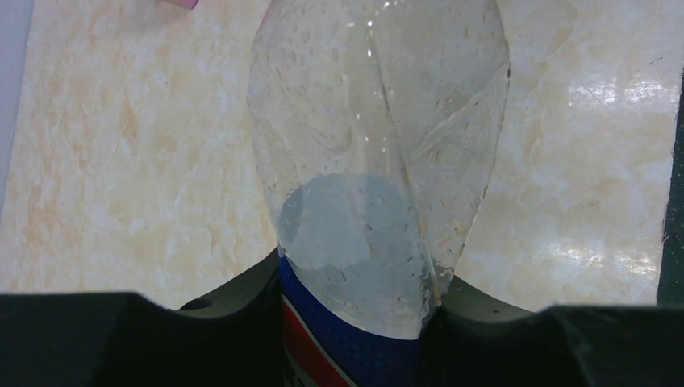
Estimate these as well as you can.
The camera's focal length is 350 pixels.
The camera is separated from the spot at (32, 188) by 17.6 in.
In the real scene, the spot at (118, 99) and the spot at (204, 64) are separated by 5.2 in, point to point.
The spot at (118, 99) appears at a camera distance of 15.0 in.
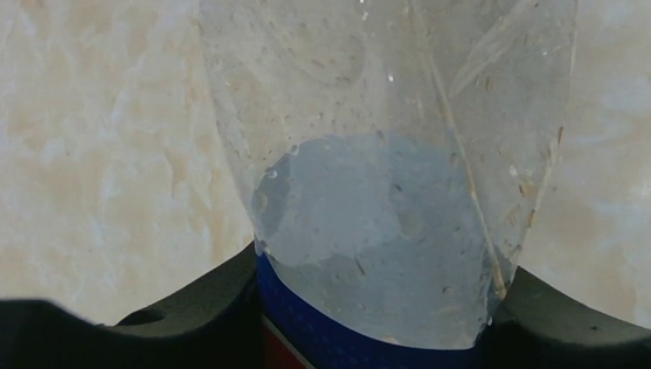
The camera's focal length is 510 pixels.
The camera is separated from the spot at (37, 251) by 14.0 in.
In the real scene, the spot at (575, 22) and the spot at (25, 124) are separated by 13.5 in, point to point.
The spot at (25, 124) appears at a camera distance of 13.9 in.
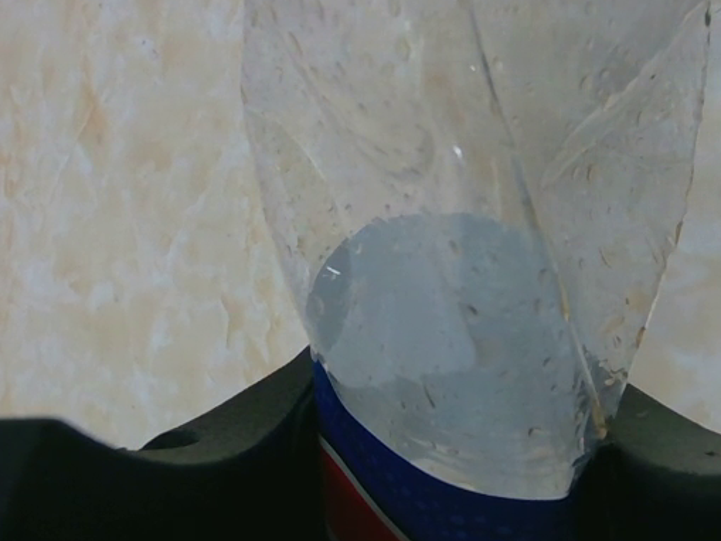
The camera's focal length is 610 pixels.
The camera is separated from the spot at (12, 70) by 18.1 in.
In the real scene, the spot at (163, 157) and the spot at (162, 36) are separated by 2.9 in, point to point.
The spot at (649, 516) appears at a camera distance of 2.4 in.
